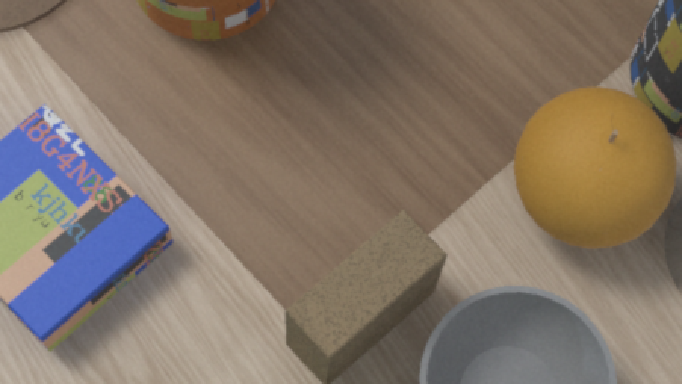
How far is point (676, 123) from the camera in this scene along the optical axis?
2.160 feet

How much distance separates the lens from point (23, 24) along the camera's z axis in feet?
2.24

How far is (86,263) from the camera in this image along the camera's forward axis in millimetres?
619

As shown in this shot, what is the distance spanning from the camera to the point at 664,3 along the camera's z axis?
2.024 ft

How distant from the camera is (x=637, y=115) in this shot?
60.9cm

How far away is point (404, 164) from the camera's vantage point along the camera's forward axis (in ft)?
2.19

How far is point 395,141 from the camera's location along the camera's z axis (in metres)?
0.67
